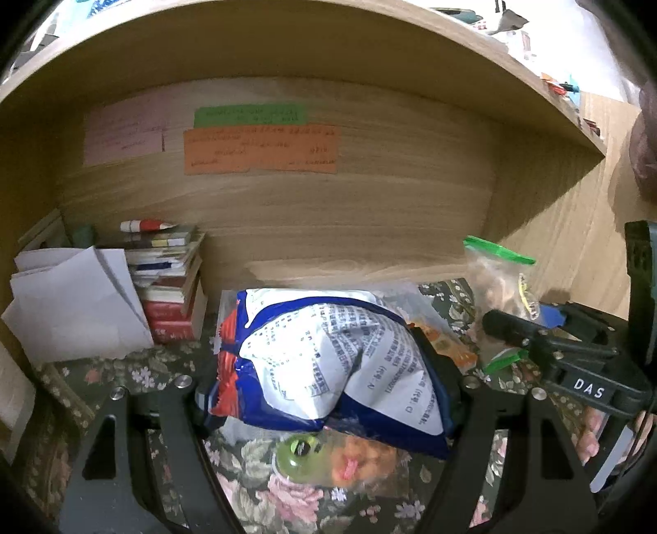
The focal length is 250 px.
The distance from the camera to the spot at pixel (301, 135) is 0.289 meters.
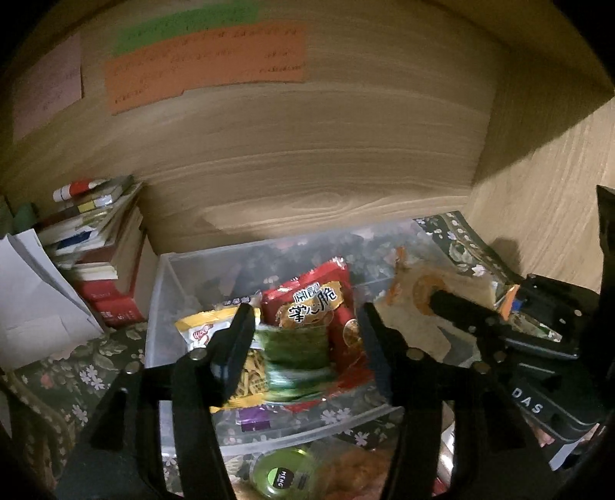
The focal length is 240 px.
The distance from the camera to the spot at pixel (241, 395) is 0.129 meters.
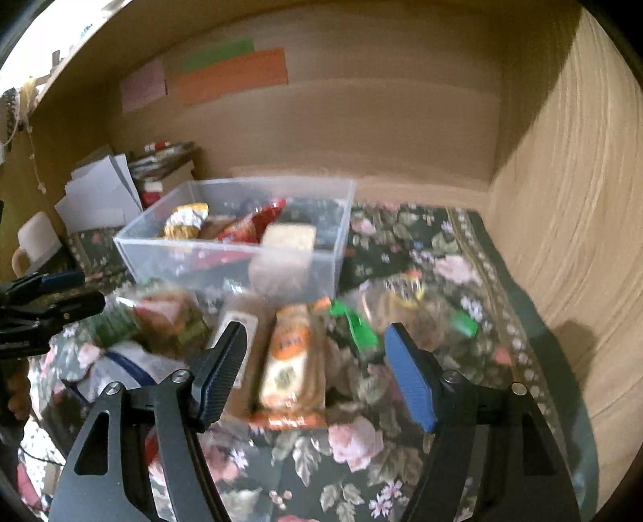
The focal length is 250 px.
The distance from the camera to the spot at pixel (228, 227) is 0.306 meters.
